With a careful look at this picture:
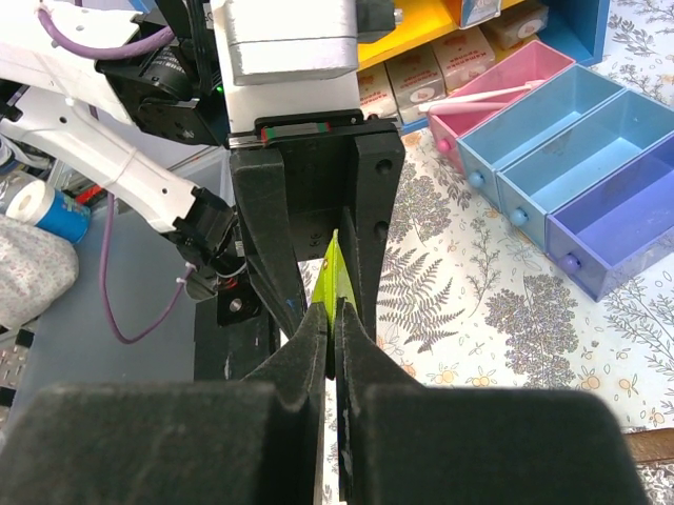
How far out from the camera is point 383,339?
18.98 inches

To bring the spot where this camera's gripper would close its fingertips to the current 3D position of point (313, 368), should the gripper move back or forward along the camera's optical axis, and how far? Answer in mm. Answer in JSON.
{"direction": "back", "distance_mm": 63}

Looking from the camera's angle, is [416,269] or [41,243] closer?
[416,269]

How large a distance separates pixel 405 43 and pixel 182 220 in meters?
0.356

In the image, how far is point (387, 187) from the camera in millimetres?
188

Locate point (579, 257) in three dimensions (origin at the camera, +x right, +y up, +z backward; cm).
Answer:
(22.9, 0.0, -38.8)

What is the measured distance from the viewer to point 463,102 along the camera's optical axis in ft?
1.742

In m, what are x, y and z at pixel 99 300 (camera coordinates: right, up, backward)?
(-0.429, -0.078, -0.740)

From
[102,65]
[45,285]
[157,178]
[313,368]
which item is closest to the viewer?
[313,368]

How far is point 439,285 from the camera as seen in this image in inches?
19.23

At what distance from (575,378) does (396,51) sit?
42.9cm

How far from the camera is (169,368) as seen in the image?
59.3 cm

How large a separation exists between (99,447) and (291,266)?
0.537 feet

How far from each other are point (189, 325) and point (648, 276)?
0.578 metres

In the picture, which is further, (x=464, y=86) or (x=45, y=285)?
(x=45, y=285)

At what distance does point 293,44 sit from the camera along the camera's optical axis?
129mm

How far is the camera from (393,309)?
1.629 feet

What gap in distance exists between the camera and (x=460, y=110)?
1.735 feet

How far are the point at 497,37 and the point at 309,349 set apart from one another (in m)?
0.625

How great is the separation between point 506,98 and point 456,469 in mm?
614

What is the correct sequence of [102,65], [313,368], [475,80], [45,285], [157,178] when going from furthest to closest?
[45,285], [475,80], [157,178], [102,65], [313,368]

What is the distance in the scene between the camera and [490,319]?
1.460 feet

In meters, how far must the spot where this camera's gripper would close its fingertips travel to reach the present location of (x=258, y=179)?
0.063

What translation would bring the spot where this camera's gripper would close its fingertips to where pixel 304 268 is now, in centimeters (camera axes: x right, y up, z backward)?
(-4.4, 0.3, -43.1)

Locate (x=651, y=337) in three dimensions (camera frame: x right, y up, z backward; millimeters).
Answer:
(290, -74, -378)

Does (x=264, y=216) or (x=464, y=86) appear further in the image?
(x=464, y=86)

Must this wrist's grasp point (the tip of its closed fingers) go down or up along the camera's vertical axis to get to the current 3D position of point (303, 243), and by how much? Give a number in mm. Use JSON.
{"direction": "up", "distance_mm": 27}
